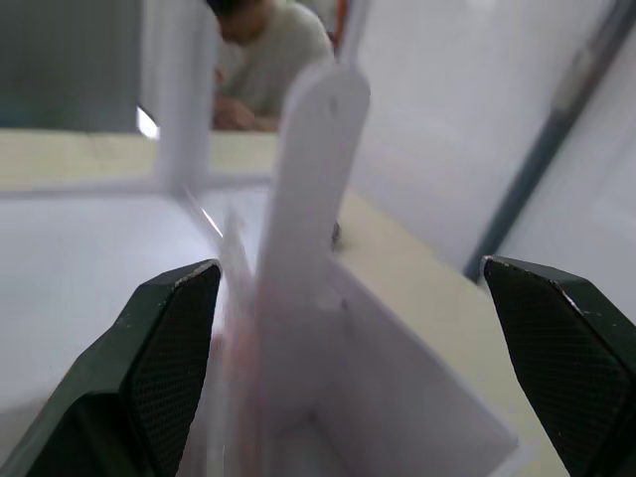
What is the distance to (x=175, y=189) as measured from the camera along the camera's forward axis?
28.2cm

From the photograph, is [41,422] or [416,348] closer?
[41,422]

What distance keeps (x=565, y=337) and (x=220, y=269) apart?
83 mm

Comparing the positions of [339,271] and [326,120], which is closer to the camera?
[326,120]

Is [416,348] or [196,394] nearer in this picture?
[196,394]

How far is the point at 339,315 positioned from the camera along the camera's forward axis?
0.20 m

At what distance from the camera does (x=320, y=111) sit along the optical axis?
130 mm

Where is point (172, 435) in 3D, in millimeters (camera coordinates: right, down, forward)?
(-27, 36, 70)

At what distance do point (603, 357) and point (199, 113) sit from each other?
10.03 inches

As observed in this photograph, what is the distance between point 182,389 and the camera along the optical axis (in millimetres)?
74

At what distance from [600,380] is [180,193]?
0.886 ft

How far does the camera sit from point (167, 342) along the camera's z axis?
68 millimetres

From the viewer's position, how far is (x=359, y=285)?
202 mm

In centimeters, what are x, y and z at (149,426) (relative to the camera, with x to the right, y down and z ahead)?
(-2.7, 3.0, 6.2)

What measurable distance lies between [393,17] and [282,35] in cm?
26.5

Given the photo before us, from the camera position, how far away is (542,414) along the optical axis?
77mm

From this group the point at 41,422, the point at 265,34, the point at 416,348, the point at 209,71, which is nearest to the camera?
the point at 41,422

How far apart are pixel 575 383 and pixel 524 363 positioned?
16 millimetres

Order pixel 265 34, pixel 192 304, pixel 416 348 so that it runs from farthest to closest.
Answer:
pixel 265 34 > pixel 416 348 > pixel 192 304

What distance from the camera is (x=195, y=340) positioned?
8.1cm

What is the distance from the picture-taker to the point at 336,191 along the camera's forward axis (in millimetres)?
153

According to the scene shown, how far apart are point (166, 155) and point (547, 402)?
26.0cm

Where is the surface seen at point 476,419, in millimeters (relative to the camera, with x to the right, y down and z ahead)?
(69, 81, 171)
